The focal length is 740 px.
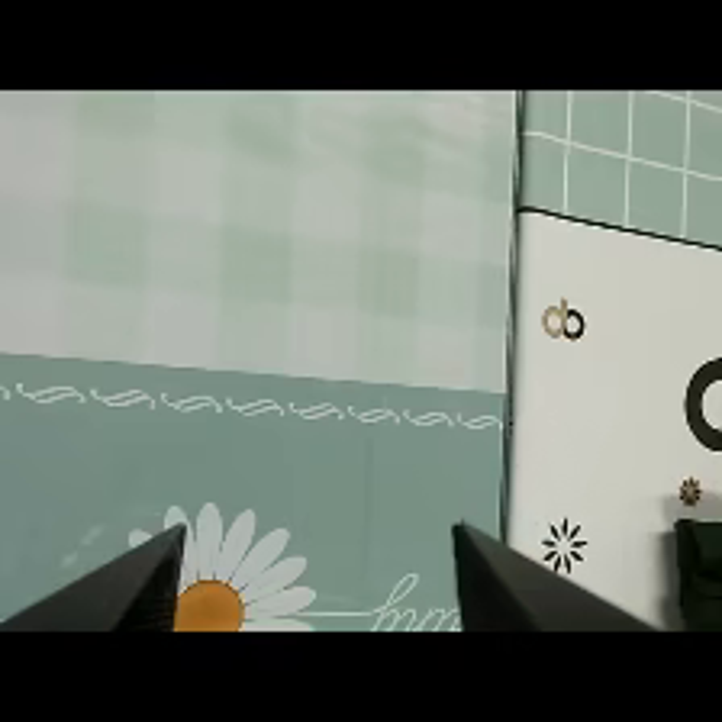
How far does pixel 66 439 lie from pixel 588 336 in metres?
0.338

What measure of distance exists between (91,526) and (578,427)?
12.36 inches

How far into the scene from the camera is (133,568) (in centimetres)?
16.0

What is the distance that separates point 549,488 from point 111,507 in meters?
0.276

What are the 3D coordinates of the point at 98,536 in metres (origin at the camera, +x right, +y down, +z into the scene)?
(-0.111, 0.070, 0.383)

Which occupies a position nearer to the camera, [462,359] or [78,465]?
[78,465]

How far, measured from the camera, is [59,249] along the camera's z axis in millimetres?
381

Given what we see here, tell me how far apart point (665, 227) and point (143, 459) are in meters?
0.395

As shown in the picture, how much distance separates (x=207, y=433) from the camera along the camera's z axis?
15.95 inches

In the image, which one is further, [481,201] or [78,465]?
[481,201]

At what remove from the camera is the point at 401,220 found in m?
0.450

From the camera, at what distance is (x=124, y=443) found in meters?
0.389

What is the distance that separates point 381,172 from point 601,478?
0.248 metres

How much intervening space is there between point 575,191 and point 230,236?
0.797ft

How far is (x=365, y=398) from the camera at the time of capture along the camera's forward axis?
43.9 centimetres

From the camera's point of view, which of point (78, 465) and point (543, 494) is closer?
point (78, 465)

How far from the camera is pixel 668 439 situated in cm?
51.8

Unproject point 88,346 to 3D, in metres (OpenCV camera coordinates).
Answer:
(-0.117, -0.029, 0.385)

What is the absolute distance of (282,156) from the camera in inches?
16.69

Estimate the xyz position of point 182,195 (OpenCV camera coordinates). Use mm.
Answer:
(-72, -113, 404)

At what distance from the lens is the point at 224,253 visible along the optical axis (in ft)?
1.350
